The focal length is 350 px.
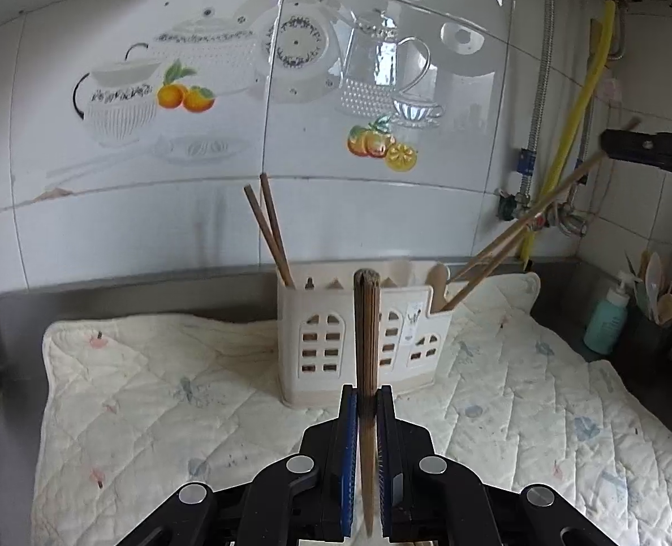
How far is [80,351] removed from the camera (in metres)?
0.337

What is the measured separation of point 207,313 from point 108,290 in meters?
0.130

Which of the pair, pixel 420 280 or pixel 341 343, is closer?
pixel 341 343

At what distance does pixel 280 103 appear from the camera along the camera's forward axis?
1.180 ft

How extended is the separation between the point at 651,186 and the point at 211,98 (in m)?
0.739

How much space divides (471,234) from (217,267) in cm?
37.9

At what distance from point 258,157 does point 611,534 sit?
0.554 metres

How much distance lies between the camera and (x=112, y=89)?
285mm

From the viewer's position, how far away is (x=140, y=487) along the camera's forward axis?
9.20 inches

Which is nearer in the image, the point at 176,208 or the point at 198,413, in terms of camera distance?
the point at 198,413

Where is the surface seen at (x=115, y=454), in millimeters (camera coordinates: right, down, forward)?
(-225, 170, 259)

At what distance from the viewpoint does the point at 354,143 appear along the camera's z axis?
407mm

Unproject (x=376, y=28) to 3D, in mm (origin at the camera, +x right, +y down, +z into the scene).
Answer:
(40, -302, 349)

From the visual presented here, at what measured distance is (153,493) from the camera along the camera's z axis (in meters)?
0.231

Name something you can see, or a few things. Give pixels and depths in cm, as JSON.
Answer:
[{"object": "quilted mat", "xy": [535, 395], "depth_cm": 38.9}, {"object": "brown chopstick", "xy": [366, 338], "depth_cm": 10.7}]

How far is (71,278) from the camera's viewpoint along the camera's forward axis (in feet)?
1.135

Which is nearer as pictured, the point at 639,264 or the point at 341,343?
the point at 341,343

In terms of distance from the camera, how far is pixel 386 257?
0.488m
